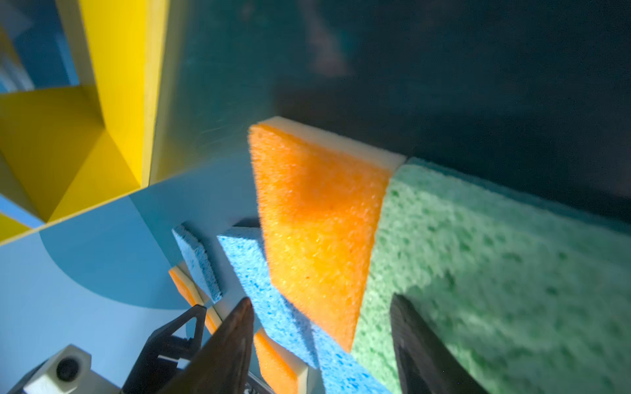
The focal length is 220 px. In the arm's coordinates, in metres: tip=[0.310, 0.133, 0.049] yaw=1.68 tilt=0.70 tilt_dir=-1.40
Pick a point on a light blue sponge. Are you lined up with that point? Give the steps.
Light blue sponge: pixel (288, 326)
Where the gripper would land if lowered vertically: (336, 281)
Error right in the picture: about -0.049 m
Error up in the picture: about -0.102 m
Picture right, in the arm's axes = (cos(yaw), sin(yaw)) = (cos(1.68), sin(1.68)) = (-0.109, 0.994)
Picture up, in the arm's axes = (-sin(yaw), cos(yaw)) = (-0.994, -0.109)
Move = error right * picture right + error up * picture up = -0.049 * (-0.109, 0.994) + (-0.102) * (-0.994, -0.109) = (0.107, -0.038) m
Goal = tip + move = (0.310, 0.133) + (0.107, -0.038) = (0.417, 0.095) m
Length of the move = sqrt(0.107^2 + (-0.038)^2) = 0.114 m
Lined up (within 0.02 m)? 0.114 >= 0.02, so no
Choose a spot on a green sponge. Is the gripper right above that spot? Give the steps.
Green sponge: pixel (513, 276)
Where the gripper would land if lowered vertically: (336, 281)
Error right in the picture: about 0.053 m
Error up in the picture: about 0.042 m
Picture right, in the arm's axes = (cos(yaw), sin(yaw)) = (cos(1.68), sin(1.68)) = (-0.109, 0.994)
Picture up, in the arm's axes = (-sin(yaw), cos(yaw)) = (-0.994, -0.109)
Move = error right * picture right + error up * picture up = 0.053 * (-0.109, 0.994) + 0.042 * (-0.994, -0.109) = (-0.048, 0.048) m
Goal = tip + move = (0.310, 0.133) + (-0.048, 0.048) = (0.262, 0.181) m
Length of the move = sqrt((-0.048)^2 + 0.048^2) = 0.068 m
Lined up (within 0.02 m)? 0.068 >= 0.02, so no
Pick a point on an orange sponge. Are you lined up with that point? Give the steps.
Orange sponge: pixel (323, 175)
Where the gripper would land if lowered vertically: (336, 281)
Error right in the picture: about -0.010 m
Error up in the picture: about 0.049 m
Picture right, in the arm's axes = (cos(yaw), sin(yaw)) = (cos(1.68), sin(1.68)) = (-0.109, 0.994)
Picture up, in the arm's axes = (-sin(yaw), cos(yaw)) = (-0.994, -0.109)
Move = error right * picture right + error up * picture up = -0.010 * (-0.109, 0.994) + 0.049 * (-0.994, -0.109) = (-0.048, -0.015) m
Goal = tip + move = (0.310, 0.133) + (-0.048, -0.015) = (0.262, 0.118) m
Length of the move = sqrt((-0.048)^2 + (-0.015)^2) = 0.050 m
Lined up (within 0.02 m)? 0.050 >= 0.02, so no
